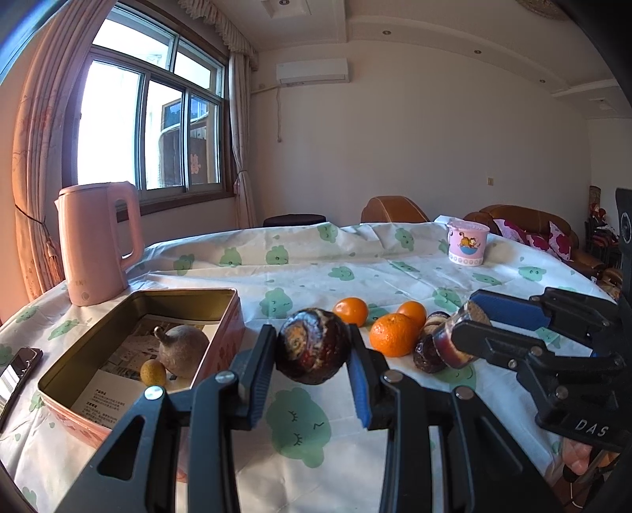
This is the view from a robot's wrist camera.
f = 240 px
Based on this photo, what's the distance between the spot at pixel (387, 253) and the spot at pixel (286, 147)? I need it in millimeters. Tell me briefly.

2366 mm

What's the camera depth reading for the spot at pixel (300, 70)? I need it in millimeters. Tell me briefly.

Roughly 1962 mm.

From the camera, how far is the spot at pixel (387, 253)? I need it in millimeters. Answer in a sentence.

It's about 496 mm away.

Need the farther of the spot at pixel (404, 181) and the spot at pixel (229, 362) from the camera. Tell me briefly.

The spot at pixel (404, 181), by depth.

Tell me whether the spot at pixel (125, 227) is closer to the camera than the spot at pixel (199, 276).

no

